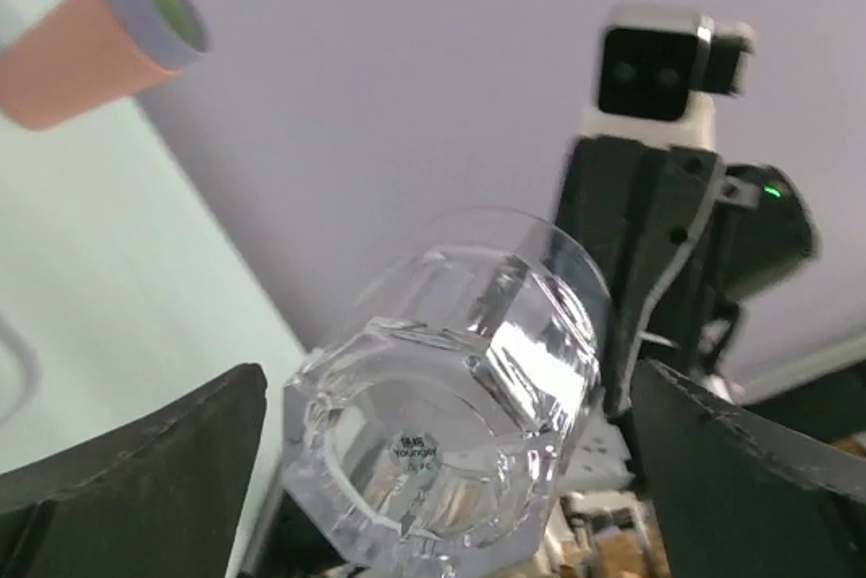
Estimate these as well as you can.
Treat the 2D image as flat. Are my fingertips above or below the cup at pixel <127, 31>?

Below

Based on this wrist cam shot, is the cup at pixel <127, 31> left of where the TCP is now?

Yes

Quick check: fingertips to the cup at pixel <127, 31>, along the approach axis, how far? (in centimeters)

36.0

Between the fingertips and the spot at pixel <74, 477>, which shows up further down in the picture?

The spot at pixel <74, 477>

